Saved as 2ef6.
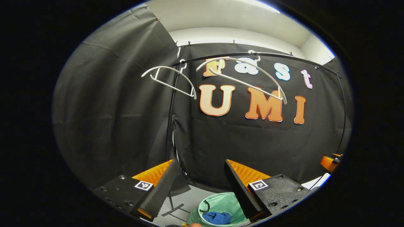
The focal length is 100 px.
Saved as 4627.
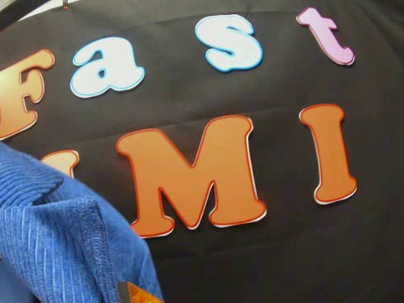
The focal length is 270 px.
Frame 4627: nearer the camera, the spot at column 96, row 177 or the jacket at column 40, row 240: The jacket at column 40, row 240.
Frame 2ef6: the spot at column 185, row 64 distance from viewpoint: 0.46 m.
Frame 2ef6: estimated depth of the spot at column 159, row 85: 0.78 m.
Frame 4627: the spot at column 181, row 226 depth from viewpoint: 0.66 m.
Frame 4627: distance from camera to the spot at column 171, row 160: 0.70 m.
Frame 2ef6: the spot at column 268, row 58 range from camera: 0.73 m.
